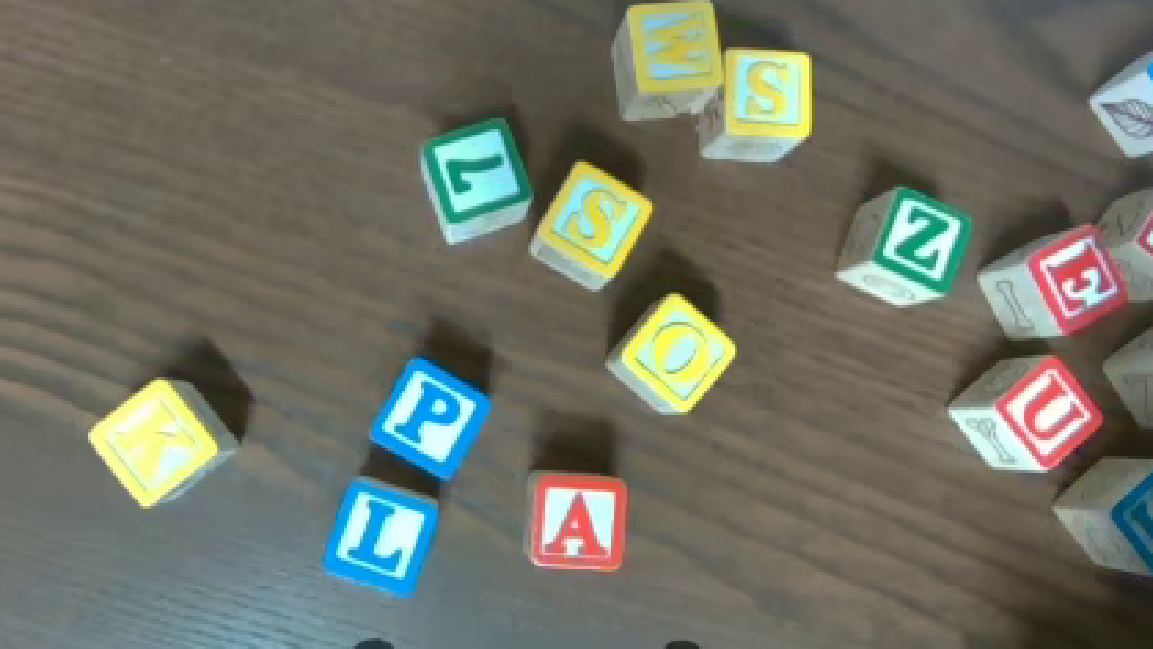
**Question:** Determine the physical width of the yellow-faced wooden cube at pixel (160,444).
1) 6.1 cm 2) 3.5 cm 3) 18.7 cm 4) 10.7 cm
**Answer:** 2

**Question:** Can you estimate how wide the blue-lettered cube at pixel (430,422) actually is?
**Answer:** 3.0 cm

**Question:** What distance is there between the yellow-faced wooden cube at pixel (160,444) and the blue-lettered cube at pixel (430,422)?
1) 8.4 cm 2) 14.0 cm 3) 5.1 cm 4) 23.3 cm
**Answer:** 1

